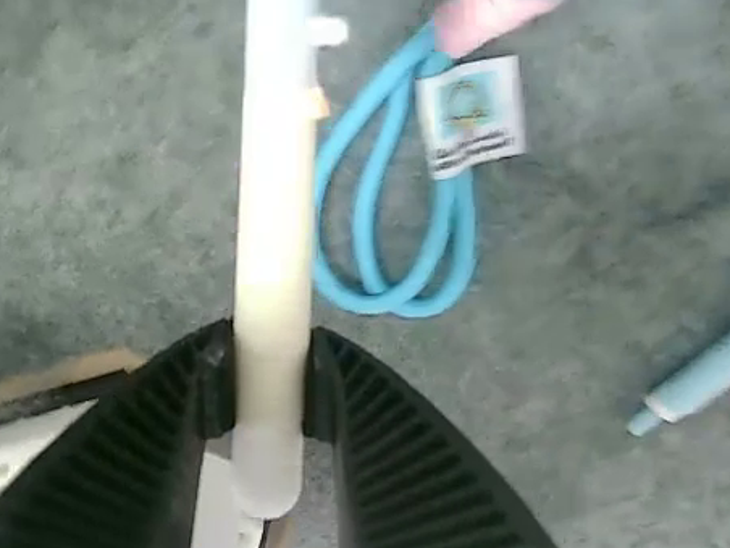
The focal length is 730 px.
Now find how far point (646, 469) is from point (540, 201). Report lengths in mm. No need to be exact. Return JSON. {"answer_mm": 109}
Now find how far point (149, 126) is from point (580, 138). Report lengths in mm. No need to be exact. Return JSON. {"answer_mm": 122}
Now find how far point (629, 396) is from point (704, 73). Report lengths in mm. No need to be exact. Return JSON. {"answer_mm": 105}
